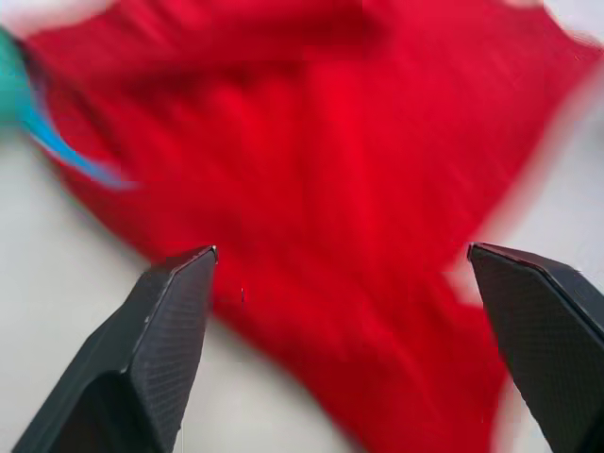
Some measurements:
The point at (298, 157) — depth? Tell me briefly. -> Close to 18.1 cm.
What's the depth to the point at (156, 396)? Tell me briefly. -> Somewhere near 6.2 cm.
Say which is more distant from the camera: the point at (503, 225) or the point at (170, 394). Answer in a sentence. -> The point at (503, 225) is deeper.
Length of the straight line joining the point at (298, 157) and the point at (293, 145)? Tell me briefly. -> Estimated: 0.7 cm.
i need the depth for the point at (293, 145)
Tell me briefly. -> Around 18.4 cm.
So how far away from us is the point at (100, 328) in this picture? Answer in a sentence. -> It's about 6.3 cm away.
Find out if the point at (162, 427) is farther than 10 cm from the camera
(yes/no) -> No
